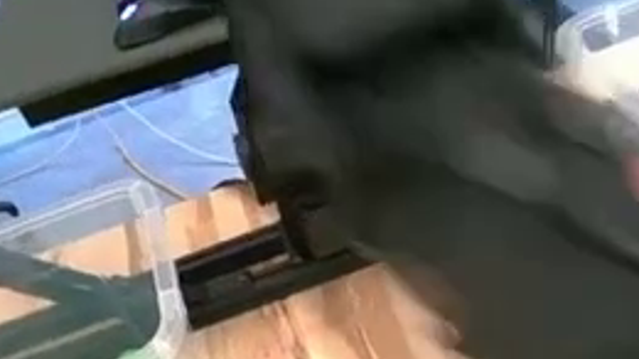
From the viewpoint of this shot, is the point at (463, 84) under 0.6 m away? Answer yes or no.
Yes
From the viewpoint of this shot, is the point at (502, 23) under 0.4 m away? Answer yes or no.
Yes
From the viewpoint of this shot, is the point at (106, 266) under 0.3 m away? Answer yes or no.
No
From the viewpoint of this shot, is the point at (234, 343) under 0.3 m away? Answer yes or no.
No
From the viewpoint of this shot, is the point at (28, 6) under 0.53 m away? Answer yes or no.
No
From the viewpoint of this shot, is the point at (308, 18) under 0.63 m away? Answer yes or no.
Yes
